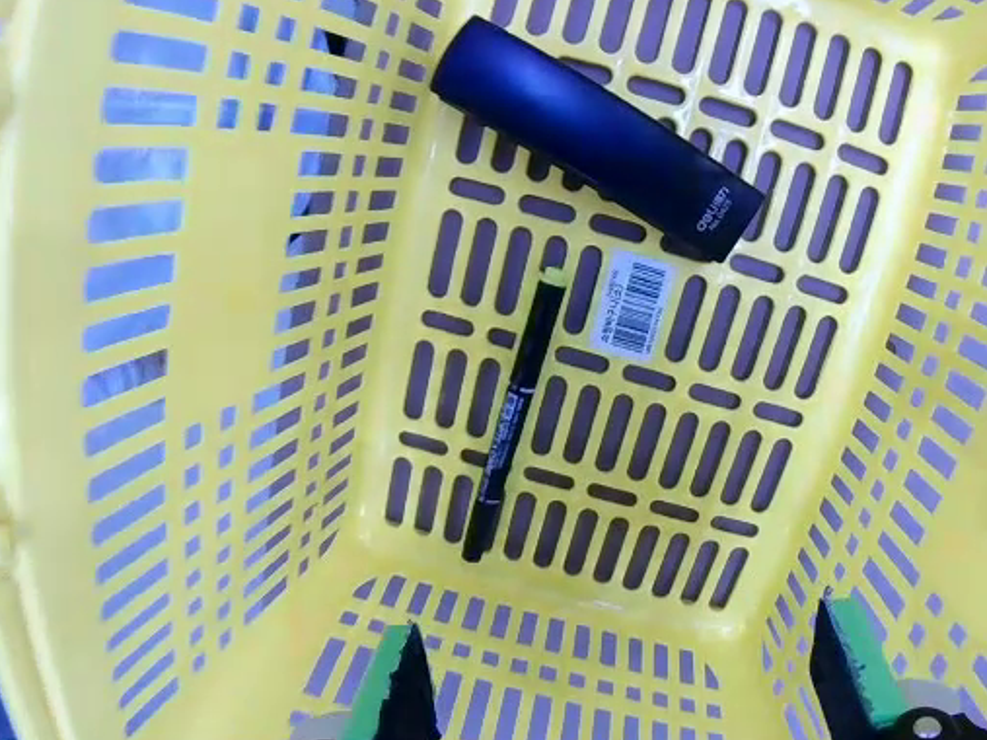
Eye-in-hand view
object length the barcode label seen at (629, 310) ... 0.039m
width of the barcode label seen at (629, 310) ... 0.025m
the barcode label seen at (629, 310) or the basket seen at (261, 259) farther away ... The barcode label
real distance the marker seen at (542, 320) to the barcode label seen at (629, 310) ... 0.034m
